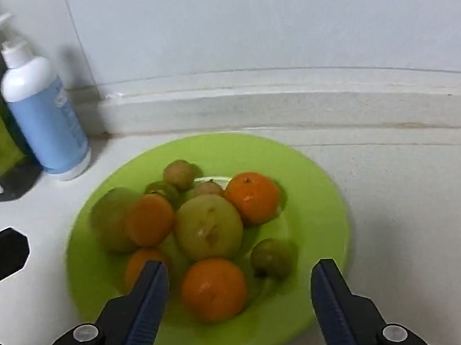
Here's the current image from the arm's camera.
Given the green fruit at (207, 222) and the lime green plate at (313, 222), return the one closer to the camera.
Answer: the green fruit
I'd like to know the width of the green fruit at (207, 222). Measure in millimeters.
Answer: roughly 45 mm
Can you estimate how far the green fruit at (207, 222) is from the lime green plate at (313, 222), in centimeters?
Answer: roughly 8.3 cm
